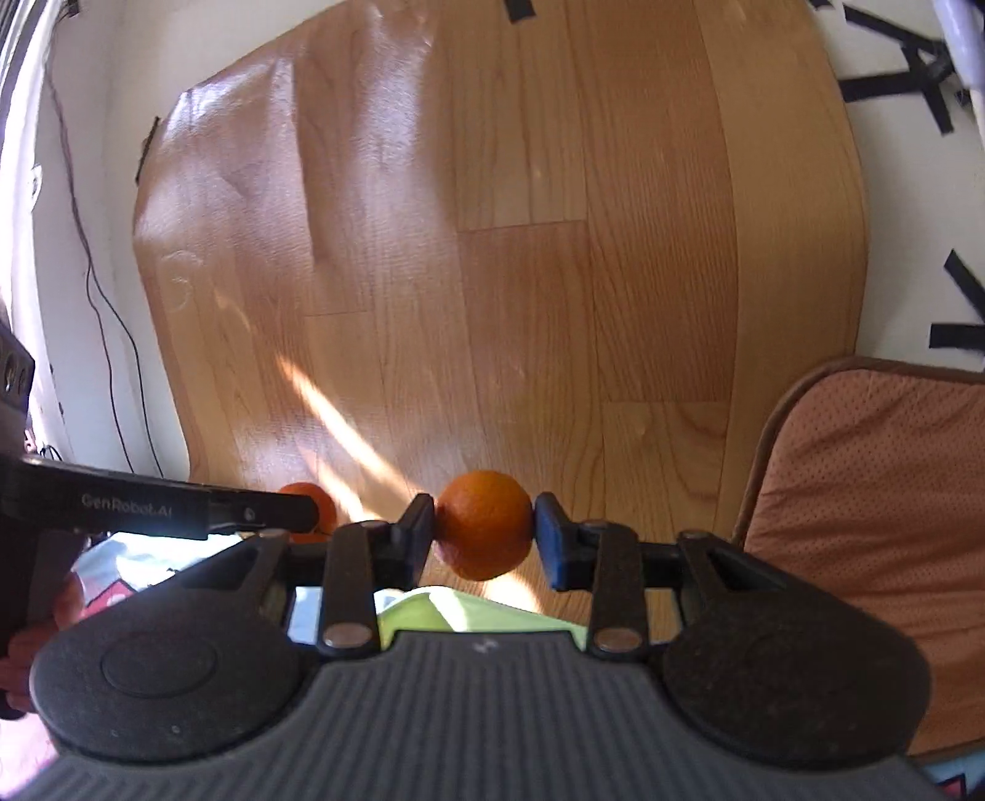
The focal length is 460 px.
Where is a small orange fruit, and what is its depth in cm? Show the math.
Pixel: (484, 510)
Edges: (484, 471), (484, 580)
Apparent span = 580 - 471 = 109 px
Actual span ≈ 3.4 cm
Distance = focal length * actual span / apparent span = 460 * 3.4 / 109 = 14.3 cm
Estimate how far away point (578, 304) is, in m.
0.283
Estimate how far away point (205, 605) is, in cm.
5.6
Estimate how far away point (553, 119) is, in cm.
25.7
